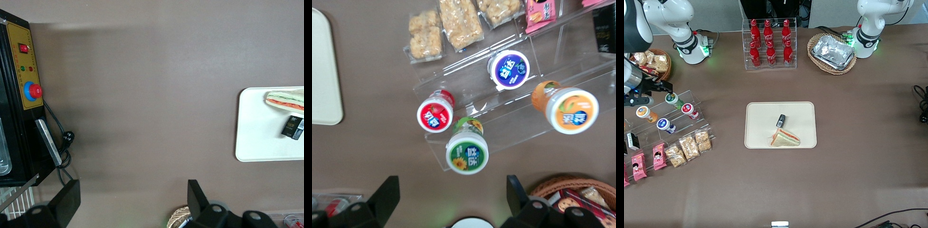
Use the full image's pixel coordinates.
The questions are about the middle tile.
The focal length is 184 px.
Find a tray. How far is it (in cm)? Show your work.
Location: (325, 71)
Edge pixels: (327, 19), (327, 124)
Size in pixels = 124 − 19 = 105 px
Physical size ≈ 25.2 cm
Depth = focal length × physical size ÷ size in pixels = 184 × 25.2 ÷ 105 = 44.2 cm
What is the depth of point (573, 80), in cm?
35.0
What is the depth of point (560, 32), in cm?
39.5
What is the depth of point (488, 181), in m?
0.521
